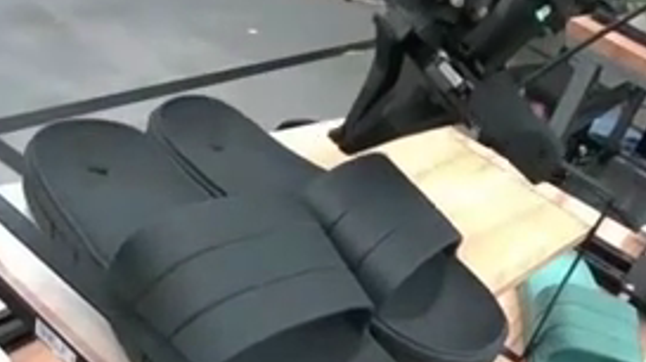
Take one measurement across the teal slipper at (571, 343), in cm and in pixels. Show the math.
Physical size ≈ 9.7 cm
Endpoints: (531, 347), (637, 337)
Size in the image = √((637 - 531)² + (347 - 337)²) = 106 px
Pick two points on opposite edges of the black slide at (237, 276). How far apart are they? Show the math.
Physical size ≈ 9.7 cm
Endpoints: (128, 350), (319, 222)
Size in the image = √((319 - 128)² + (350 - 222)²) = 230 px
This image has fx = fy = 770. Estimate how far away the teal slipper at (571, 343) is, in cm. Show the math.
Depth = focal length · physical size / size in the image = 770 · 9.7 / 106 = 70.5 cm
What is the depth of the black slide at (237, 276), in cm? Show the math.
Depth = focal length · physical size / size in the image = 770 · 9.7 / 230 = 32.5 cm
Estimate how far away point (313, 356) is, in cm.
32.4
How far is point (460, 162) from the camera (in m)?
0.613
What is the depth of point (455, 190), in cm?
57.1
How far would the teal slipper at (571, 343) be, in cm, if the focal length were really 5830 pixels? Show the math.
Depth = focal length · physical size / size in the image = 5830 · 9.7 / 106 = 533.5 cm
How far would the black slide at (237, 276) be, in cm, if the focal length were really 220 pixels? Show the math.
Depth = focal length · physical size / size in the image = 220 · 9.7 / 230 = 9.3 cm
